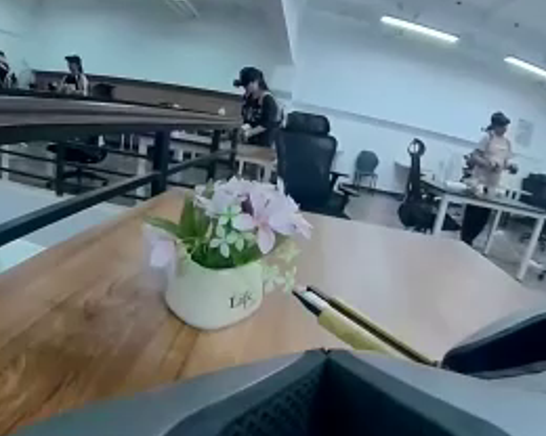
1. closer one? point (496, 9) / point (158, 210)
Point (158, 210).
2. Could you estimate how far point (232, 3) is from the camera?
16.0 feet.
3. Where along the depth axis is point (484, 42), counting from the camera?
14.0 feet.
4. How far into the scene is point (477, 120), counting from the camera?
16.2 feet.
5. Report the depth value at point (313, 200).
7.8 feet.
